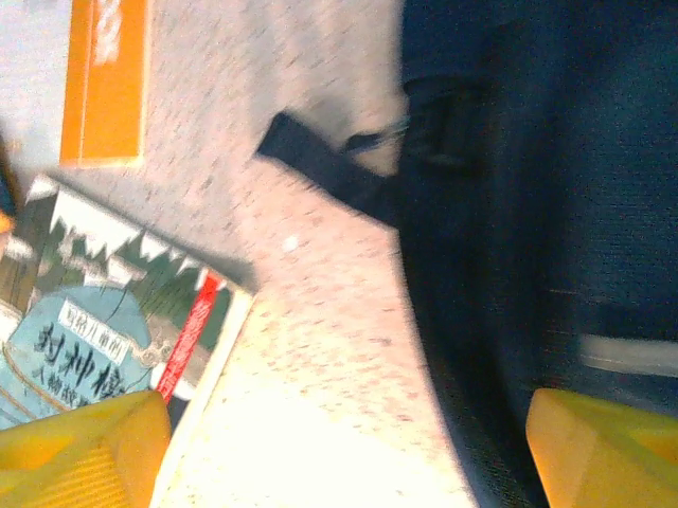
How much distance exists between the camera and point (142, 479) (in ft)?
0.273

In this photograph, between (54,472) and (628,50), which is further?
(628,50)

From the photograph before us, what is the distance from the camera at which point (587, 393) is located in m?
0.117

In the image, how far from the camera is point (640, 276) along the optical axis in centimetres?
10.9

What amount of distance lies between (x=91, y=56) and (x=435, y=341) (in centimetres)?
27.9

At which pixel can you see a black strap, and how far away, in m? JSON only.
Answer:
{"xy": [329, 170], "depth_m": 0.206}

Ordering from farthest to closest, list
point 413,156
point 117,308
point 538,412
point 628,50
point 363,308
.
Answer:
point 117,308 → point 363,308 → point 413,156 → point 628,50 → point 538,412

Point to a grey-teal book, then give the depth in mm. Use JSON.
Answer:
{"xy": [107, 307], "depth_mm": 248}

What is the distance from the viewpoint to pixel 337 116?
225mm

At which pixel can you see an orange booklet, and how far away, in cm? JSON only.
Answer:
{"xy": [107, 79], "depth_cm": 26.3}

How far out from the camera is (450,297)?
160mm

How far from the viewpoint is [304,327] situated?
22.1cm

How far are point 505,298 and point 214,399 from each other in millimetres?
166

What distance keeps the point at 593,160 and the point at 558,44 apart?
0.151ft

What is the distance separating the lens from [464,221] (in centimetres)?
16.1

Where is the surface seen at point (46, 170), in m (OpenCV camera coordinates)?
(-0.196, -0.058, 0.273)

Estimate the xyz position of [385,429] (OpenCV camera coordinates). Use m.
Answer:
(0.022, 0.086, 0.207)

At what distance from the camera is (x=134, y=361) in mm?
238

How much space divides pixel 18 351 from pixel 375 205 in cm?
24.6

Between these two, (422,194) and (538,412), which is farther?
(422,194)
